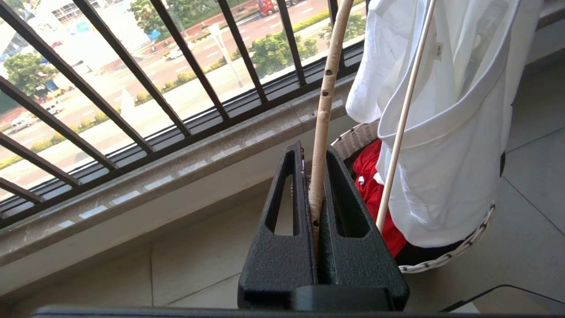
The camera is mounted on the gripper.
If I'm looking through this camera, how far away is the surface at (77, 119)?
~88.8 cm
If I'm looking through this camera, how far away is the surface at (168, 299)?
~102.0 cm
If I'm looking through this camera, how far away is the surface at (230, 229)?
~111.9 cm
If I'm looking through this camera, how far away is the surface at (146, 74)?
~84.2 cm
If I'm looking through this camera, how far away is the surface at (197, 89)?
~91.7 cm
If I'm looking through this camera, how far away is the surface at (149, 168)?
~99.5 cm
